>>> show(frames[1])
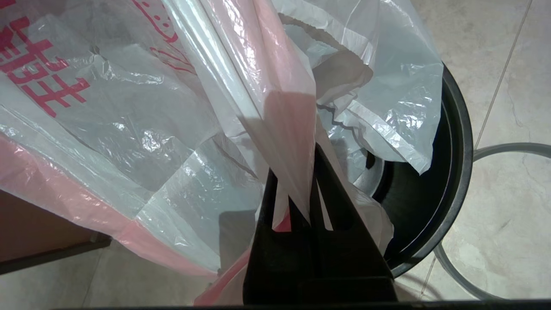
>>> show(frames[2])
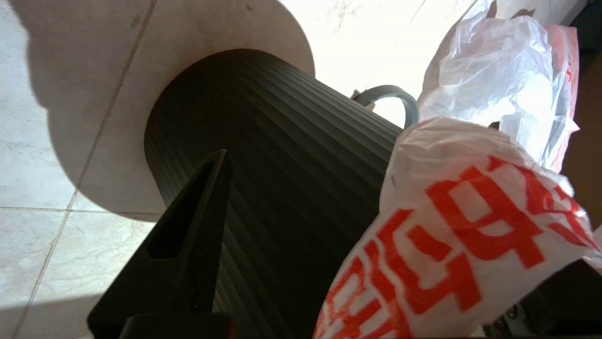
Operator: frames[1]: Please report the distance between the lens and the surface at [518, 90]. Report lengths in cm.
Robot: 42.8 cm
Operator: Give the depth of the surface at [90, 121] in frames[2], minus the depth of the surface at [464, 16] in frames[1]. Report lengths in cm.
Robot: -17.3 cm
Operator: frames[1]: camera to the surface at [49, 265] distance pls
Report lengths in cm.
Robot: 63.7 cm
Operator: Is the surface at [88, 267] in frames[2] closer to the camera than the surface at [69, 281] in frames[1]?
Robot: yes
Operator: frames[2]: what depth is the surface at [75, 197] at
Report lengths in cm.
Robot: 31.2 cm
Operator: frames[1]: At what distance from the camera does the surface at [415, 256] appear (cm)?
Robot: 26.9 cm
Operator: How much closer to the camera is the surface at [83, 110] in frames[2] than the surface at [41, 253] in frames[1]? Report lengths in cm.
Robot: 23.3 cm
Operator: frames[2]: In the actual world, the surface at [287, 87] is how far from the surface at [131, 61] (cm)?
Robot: 13.6 cm
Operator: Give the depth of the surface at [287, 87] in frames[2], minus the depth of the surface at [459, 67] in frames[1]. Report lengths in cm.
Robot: -19.7 cm
